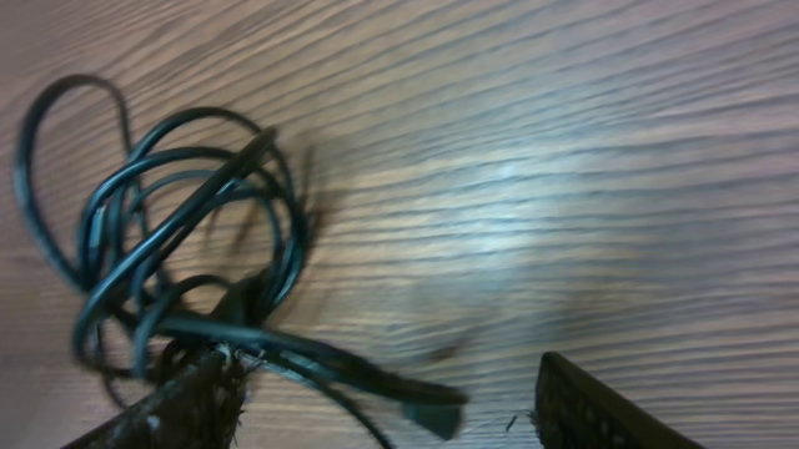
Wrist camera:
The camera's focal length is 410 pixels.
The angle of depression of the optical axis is 72°.
